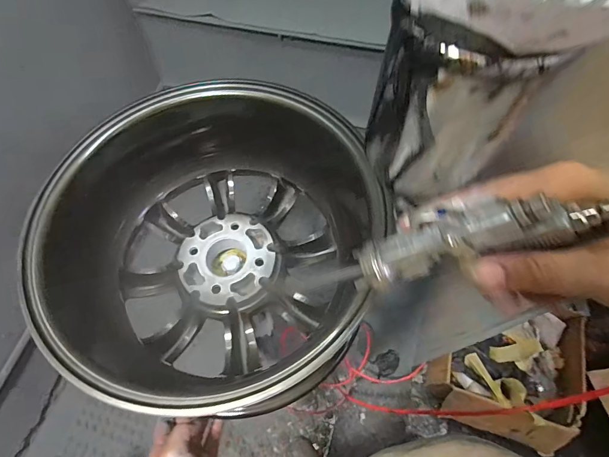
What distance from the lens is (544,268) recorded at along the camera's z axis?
203 millimetres

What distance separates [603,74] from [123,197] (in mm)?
738

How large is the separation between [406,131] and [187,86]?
0.390m

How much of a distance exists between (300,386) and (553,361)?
1.046 metres

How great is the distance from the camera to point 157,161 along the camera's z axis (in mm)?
550

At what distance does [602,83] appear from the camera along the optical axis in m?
0.584

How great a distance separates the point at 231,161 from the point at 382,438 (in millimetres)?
1107

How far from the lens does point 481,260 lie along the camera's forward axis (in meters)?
0.217

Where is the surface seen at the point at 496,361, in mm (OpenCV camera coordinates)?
(559, 393, 1131)

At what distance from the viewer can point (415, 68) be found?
0.542 ft

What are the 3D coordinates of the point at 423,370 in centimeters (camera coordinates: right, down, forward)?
(39.6, 48.3, 127.5)

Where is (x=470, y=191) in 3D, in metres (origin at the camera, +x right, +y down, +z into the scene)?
(0.094, -0.021, 0.219)

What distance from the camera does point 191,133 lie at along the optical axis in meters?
0.561

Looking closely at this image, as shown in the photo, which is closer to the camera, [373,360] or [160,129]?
[160,129]

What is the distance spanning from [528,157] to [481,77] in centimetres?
74.0

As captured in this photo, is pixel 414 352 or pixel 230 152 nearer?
pixel 230 152

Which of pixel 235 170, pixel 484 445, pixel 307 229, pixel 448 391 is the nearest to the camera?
pixel 484 445

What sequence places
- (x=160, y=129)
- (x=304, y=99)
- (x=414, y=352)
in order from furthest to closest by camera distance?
(x=414, y=352), (x=160, y=129), (x=304, y=99)

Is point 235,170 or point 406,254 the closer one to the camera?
point 406,254

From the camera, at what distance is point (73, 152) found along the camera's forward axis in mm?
436

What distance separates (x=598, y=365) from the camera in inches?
43.76

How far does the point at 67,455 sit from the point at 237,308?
121.2 cm

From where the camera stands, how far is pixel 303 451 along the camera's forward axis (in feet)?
3.919
